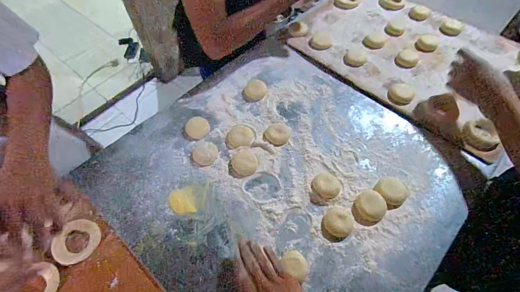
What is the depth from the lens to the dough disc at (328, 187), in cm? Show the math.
Opposite edges: (314, 176), (338, 195)
Real size parallel to the image plane ≈ 5.9 cm
Size in the image = √((338 - 314)² + (195 - 176)²) = 31 px
Focal length ≈ 280 px
Depth = focal length × real size / size in the image = 280 × 5.9 / 31 = 53.3 cm
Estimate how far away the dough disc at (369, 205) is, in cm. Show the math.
Opposite edges: (369, 189), (369, 226)
Real size parallel to the image plane ≈ 6.8 cm
Size in the image = 226 - 189 = 37 px
Depth = focal length × real size / size in the image = 280 × 6.8 / 37 = 51.5 cm
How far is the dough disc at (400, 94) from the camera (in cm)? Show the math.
Opposite edges: (386, 94), (414, 94)
Real size parallel to the image plane ≈ 6.5 cm
Size in the image = 414 - 386 = 28 px
Depth = focal length × real size / size in the image = 280 × 6.5 / 28 = 65.0 cm
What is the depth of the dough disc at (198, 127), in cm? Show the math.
Opposite edges: (183, 128), (210, 128)
Real size parallel to the image plane ≈ 6.0 cm
Size in the image = 210 - 183 = 27 px
Depth = focal length × real size / size in the image = 280 × 6.0 / 27 = 62.2 cm
